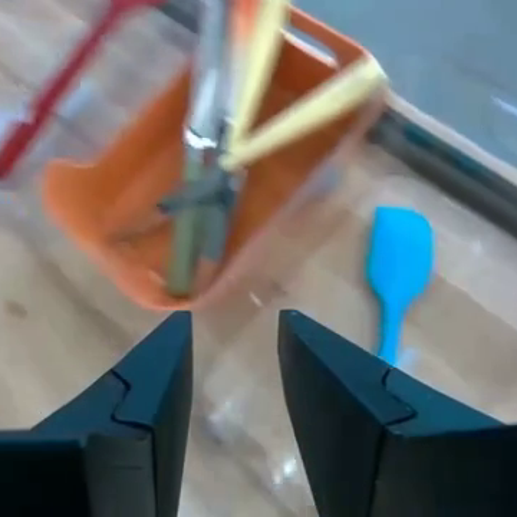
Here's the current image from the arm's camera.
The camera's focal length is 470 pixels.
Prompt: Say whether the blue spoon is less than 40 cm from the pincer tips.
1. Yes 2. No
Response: 1.

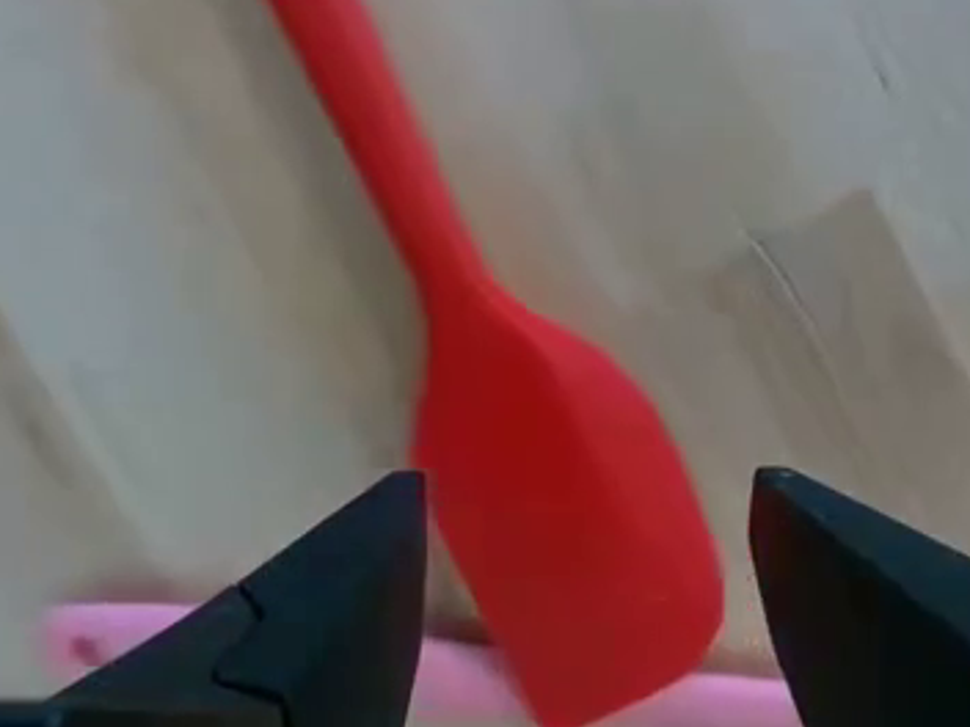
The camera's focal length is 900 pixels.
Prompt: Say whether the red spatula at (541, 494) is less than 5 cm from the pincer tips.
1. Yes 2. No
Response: 1.

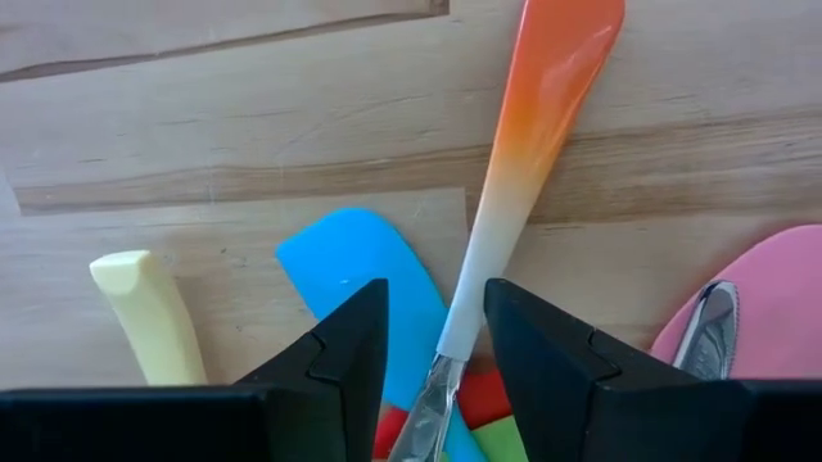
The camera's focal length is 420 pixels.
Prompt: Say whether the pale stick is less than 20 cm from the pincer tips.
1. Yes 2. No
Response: 1.

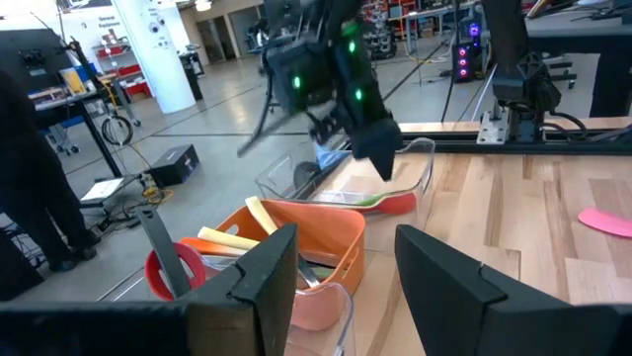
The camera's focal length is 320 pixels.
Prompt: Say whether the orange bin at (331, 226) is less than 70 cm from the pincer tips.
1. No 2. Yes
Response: 2.

